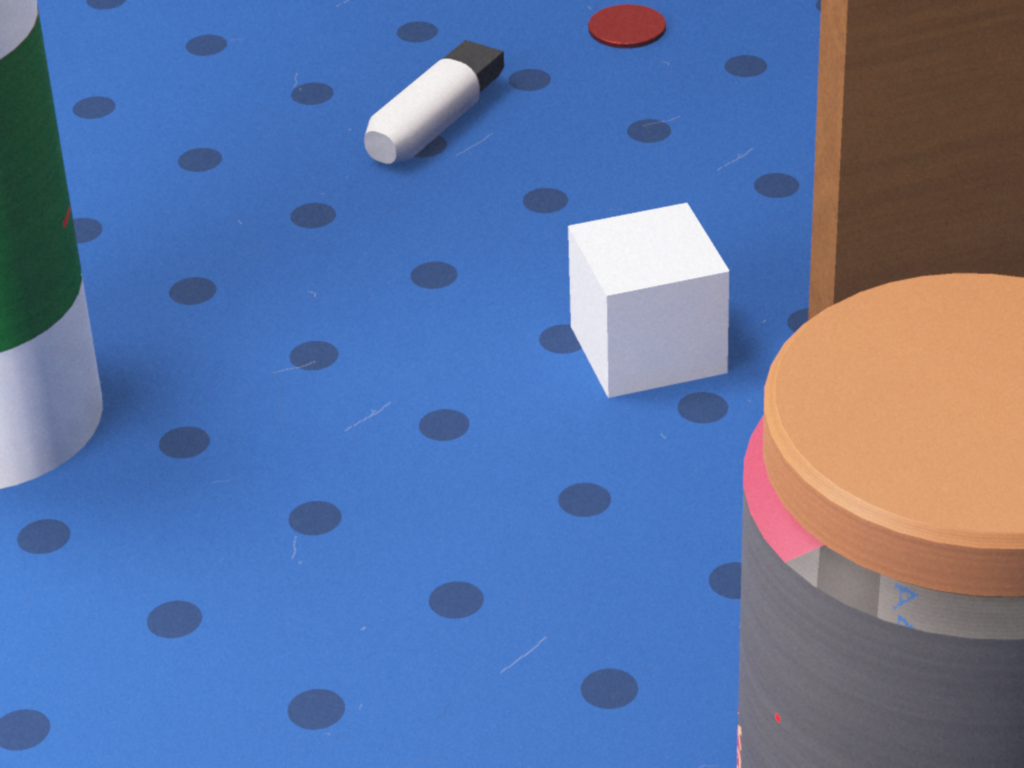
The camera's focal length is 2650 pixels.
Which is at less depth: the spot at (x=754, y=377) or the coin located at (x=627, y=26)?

the spot at (x=754, y=377)

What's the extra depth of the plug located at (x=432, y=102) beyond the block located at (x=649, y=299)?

4.1 inches

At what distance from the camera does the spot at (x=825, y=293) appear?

25.3 inches

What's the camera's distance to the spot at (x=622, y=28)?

32.1 inches

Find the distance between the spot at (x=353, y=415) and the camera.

26.4 inches

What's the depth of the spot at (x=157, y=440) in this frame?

26.2 inches

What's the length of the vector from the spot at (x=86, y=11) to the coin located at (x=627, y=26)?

6.8 inches

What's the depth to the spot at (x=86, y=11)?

33.1 inches

